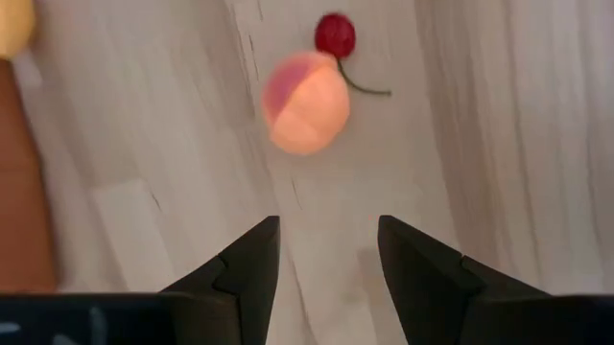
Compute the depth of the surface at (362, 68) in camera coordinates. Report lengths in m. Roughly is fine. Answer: Approximately 0.20 m.
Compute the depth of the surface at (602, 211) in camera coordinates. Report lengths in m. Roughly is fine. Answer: Approximately 0.20 m.
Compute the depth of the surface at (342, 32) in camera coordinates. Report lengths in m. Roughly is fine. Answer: Approximately 0.17 m.
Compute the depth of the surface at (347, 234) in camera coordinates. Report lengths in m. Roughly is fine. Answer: Approximately 0.22 m.
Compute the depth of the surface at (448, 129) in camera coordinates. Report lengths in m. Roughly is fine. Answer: Approximately 0.20 m.
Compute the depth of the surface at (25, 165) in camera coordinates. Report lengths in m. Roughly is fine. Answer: Approximately 0.22 m.
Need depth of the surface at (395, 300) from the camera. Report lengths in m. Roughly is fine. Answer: That's 0.09 m.
